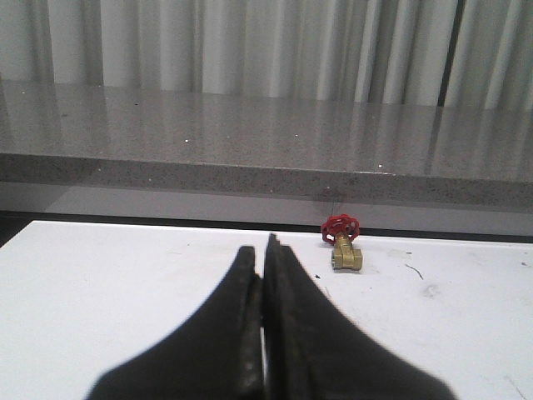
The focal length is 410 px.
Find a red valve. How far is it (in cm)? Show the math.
Pixel: (343, 222)
Edge pixels: (321, 231), (358, 226)
Apparent span = √((358 - 321)² + (231 - 226)²) = 37 px
Physical span ≈ 4.9 cm
Depth = focal length · physical span / apparent span = 410 · 4.9 / 37 = 54.3 cm
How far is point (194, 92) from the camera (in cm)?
113.4
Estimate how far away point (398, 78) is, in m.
1.144
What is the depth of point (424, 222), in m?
0.588
